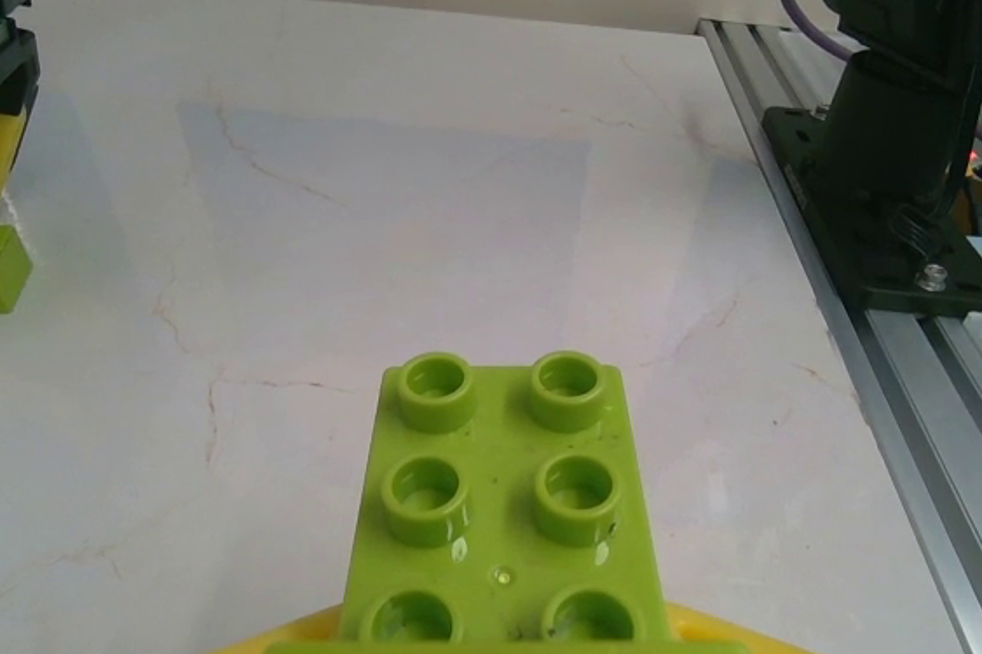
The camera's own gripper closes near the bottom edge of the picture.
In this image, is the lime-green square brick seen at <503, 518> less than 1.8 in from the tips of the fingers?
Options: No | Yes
Yes
